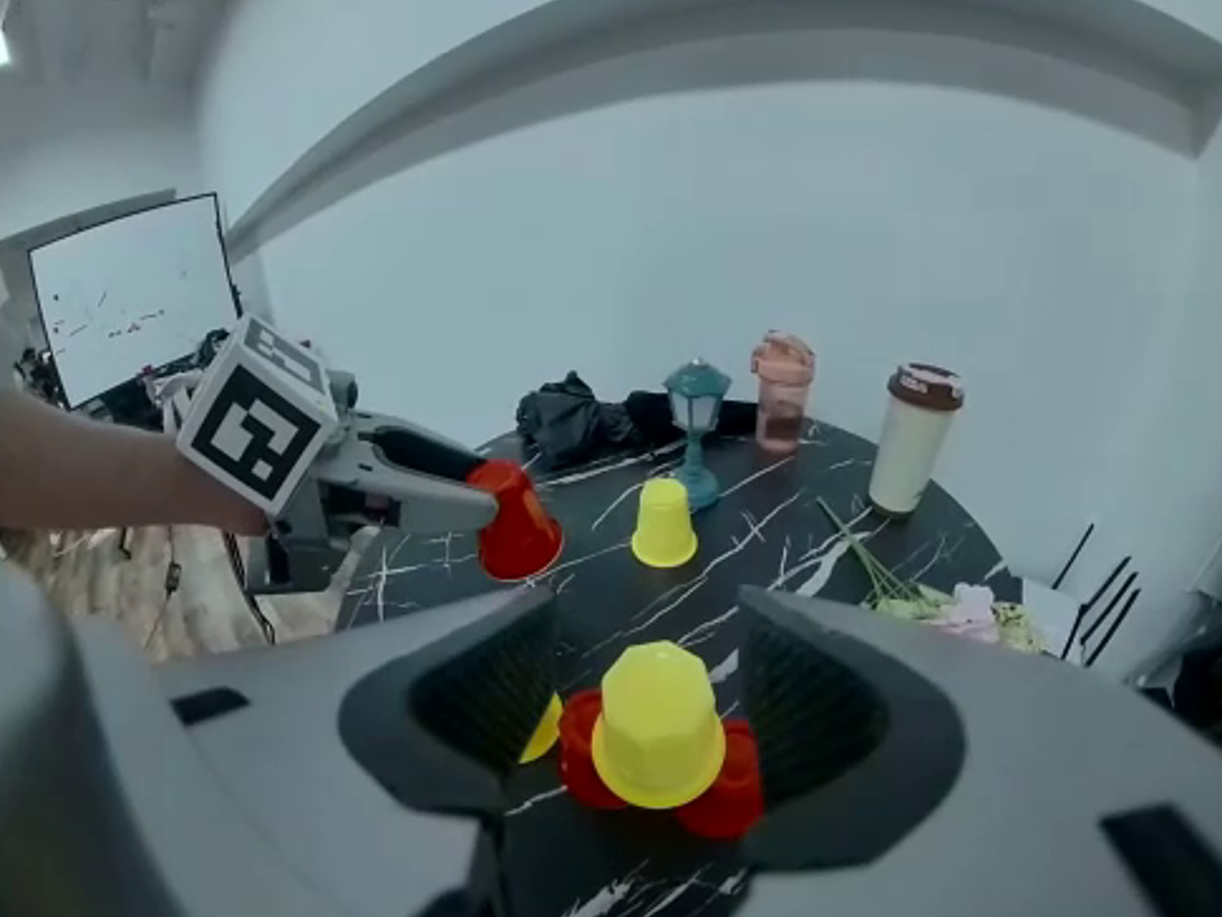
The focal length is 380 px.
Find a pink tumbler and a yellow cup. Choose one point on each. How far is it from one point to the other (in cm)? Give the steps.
Pink tumbler: pixel (784, 366), depth ≈ 53.9 cm
Yellow cup: pixel (661, 540), depth ≈ 39.0 cm
Offset in the image plane ≈ 27.7 cm
Depth offset = 53.9 − 39.0 = 14.9 cm
Total distance = √(offset in the image plane² + depth offset²) = √(27.7² + 14.9²) = 31.5 cm
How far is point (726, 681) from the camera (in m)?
0.275
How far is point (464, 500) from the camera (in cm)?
22.5
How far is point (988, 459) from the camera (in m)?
0.595
